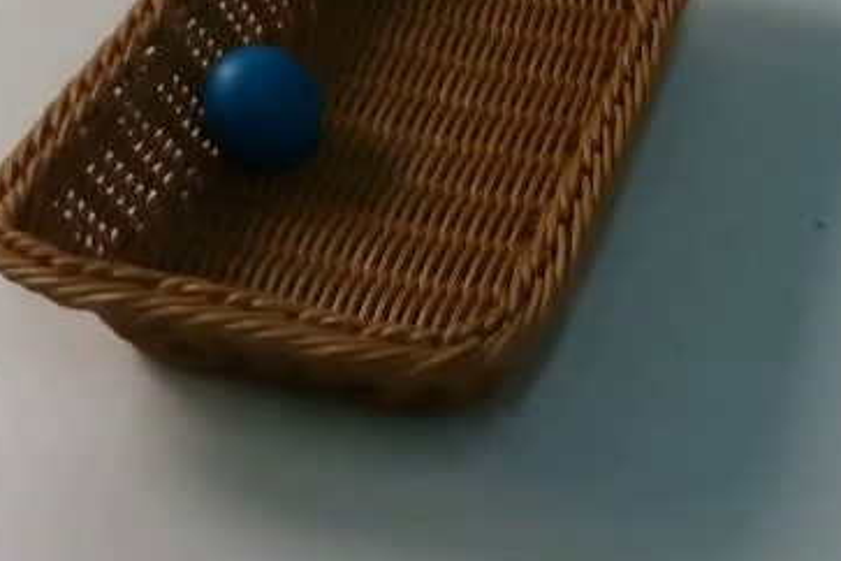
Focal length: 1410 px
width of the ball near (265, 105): 4 centimeters
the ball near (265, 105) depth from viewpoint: 51 centimeters
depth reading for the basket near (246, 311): 42 centimeters
